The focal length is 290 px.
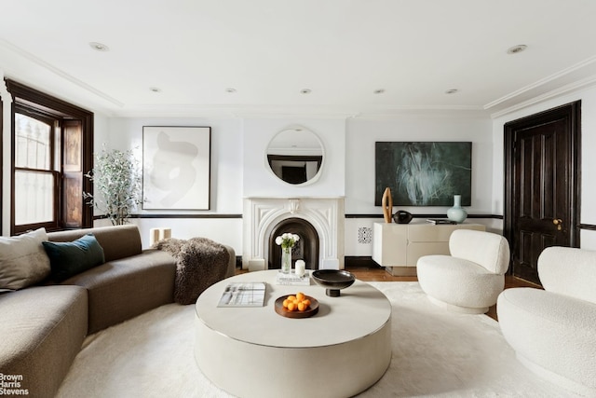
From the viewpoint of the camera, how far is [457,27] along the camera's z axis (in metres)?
2.13

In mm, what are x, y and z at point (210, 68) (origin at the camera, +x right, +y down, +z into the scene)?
(-872, -1306, 2873)

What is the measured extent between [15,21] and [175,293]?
8.34ft

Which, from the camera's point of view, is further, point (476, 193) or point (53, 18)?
point (476, 193)

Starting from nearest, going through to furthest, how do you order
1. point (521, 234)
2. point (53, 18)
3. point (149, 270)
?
point (53, 18) → point (149, 270) → point (521, 234)

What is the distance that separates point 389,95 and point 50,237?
12.9ft

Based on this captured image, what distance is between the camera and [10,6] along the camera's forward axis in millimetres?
1909

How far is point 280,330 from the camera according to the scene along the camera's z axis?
5.51 feet

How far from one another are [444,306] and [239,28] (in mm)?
3139

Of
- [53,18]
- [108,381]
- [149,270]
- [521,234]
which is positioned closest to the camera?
[108,381]

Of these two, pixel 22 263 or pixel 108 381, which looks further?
pixel 22 263

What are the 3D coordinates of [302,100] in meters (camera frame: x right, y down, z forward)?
(0.06, -1.31, 3.82)

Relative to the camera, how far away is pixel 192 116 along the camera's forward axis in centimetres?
439

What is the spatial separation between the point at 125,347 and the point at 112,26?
2.38 m

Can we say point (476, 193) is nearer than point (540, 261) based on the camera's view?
No

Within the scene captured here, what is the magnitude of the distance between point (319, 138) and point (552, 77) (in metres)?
2.73

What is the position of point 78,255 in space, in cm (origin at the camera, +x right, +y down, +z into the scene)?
(-193, 50, 253)

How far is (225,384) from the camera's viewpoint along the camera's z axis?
161cm

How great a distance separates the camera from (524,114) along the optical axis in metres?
3.97

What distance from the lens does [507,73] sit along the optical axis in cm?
294

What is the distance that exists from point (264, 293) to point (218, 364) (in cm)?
68

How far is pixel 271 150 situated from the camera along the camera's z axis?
4.39m

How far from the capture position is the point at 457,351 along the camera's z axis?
6.89 feet
